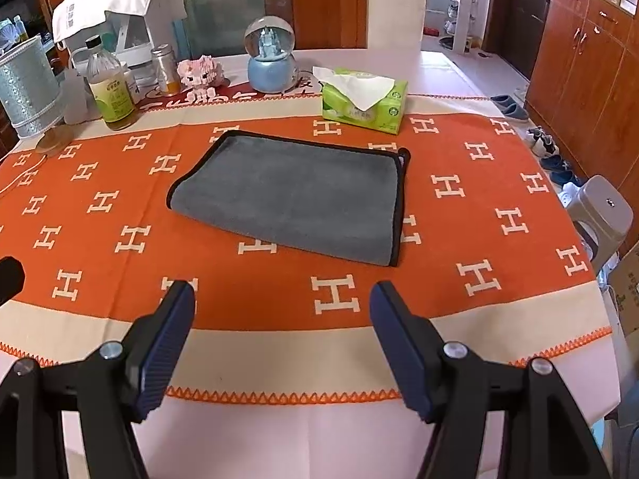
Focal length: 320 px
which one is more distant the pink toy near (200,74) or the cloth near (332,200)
the pink toy
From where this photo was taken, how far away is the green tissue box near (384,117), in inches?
19.1 in
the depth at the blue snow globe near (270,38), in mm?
562 mm
